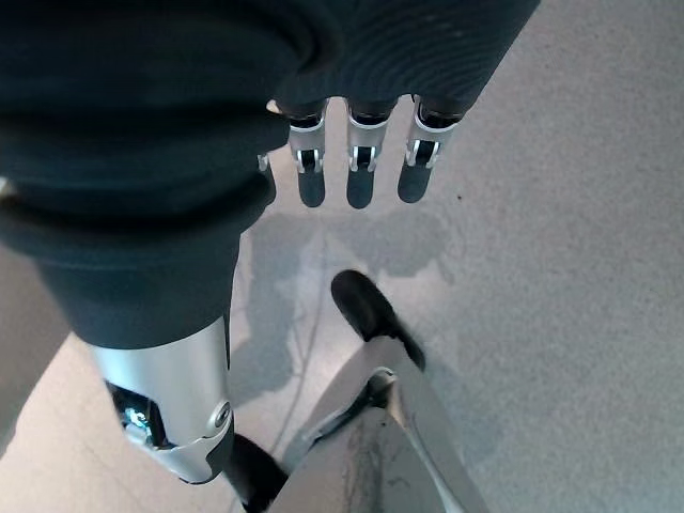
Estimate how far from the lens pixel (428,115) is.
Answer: 13.4 centimetres
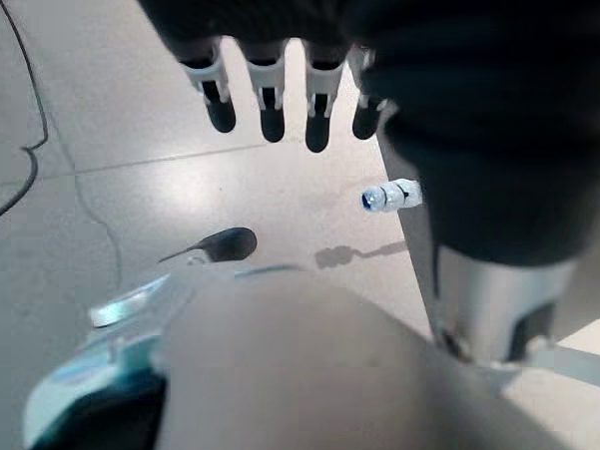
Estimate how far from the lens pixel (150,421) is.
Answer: 14.8 centimetres
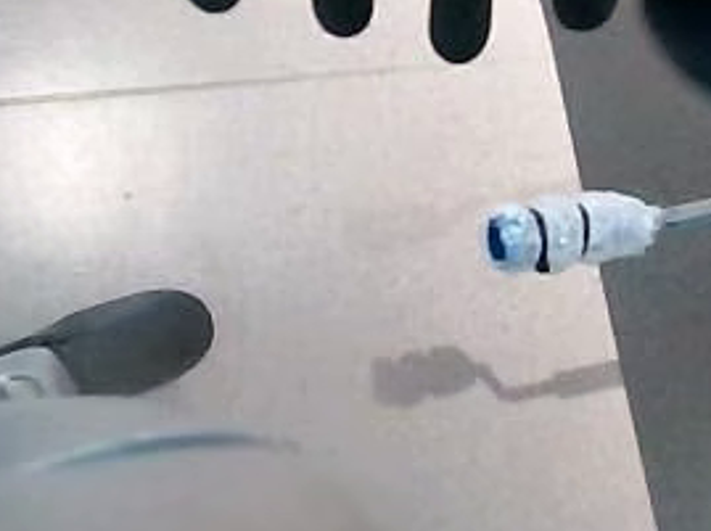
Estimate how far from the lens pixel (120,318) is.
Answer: 62.4 centimetres
